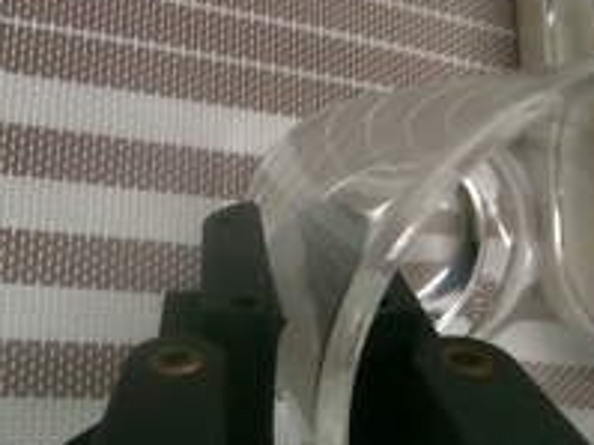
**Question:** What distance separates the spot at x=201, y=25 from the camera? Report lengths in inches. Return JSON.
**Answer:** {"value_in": 6.1}

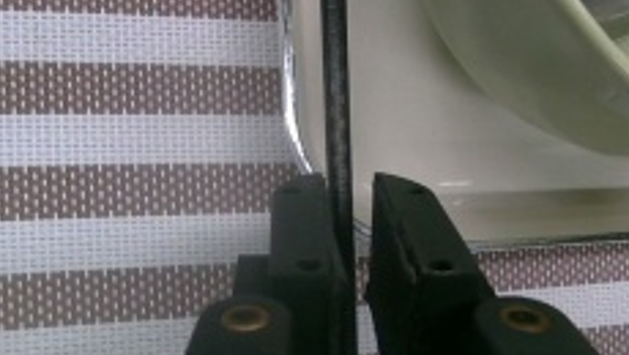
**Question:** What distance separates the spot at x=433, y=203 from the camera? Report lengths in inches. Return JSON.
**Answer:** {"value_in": 3.7}

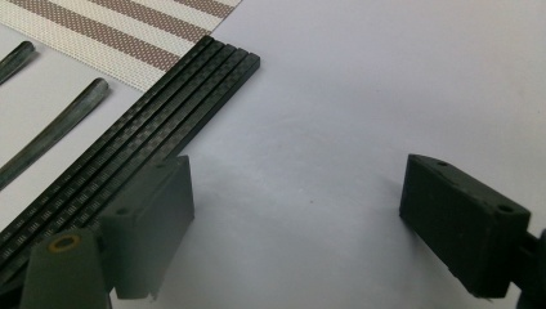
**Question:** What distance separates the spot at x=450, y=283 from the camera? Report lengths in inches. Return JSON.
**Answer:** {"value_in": 3.6}

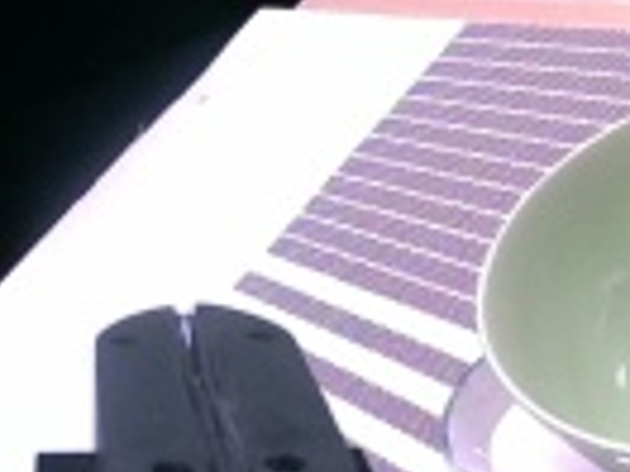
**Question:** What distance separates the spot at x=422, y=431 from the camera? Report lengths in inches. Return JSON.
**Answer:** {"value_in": 14.3}

